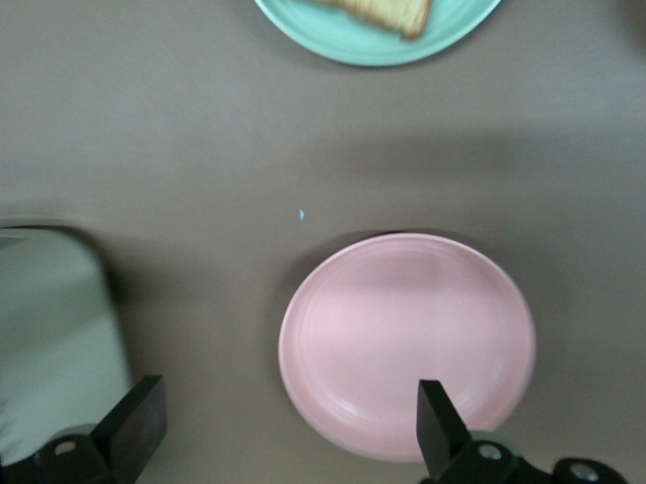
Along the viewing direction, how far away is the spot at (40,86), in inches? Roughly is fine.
12in
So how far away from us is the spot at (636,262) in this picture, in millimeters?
336mm
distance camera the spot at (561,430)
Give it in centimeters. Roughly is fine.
38cm
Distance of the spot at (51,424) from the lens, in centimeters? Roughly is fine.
26cm
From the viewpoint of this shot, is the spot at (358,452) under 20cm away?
no
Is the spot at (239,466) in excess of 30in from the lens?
no
